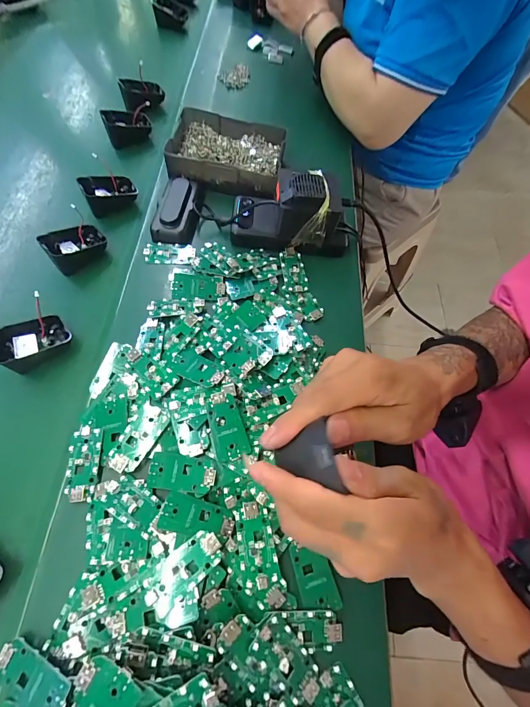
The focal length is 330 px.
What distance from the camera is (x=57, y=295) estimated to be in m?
0.397

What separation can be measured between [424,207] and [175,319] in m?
0.608

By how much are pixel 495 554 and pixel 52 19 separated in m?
1.278

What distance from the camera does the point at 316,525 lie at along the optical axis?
179 mm

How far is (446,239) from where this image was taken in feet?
5.293

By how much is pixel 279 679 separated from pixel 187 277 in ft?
1.271

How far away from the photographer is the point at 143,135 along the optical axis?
1.720ft

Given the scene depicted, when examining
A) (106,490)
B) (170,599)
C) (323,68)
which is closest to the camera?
(170,599)

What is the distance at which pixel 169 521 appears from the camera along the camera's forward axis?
0.911 ft

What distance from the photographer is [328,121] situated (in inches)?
28.63

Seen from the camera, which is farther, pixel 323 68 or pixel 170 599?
pixel 323 68

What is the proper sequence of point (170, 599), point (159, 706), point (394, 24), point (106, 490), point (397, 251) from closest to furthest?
point (159, 706) → point (170, 599) → point (106, 490) → point (394, 24) → point (397, 251)

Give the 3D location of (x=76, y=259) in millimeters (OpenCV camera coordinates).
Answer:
(-230, -114, 401)

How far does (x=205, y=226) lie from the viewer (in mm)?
459

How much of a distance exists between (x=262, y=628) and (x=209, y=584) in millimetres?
51

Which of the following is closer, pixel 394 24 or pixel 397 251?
pixel 394 24

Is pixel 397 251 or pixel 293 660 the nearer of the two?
pixel 293 660

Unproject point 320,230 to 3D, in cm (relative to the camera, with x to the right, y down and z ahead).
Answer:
(6.9, -15.3, 40.9)

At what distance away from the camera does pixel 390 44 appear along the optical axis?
476 millimetres

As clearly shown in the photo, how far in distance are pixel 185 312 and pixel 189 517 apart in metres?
0.211

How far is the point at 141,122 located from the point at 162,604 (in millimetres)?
642

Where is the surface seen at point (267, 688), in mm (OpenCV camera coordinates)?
(2, 253, 248)

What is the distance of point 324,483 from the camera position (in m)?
0.179
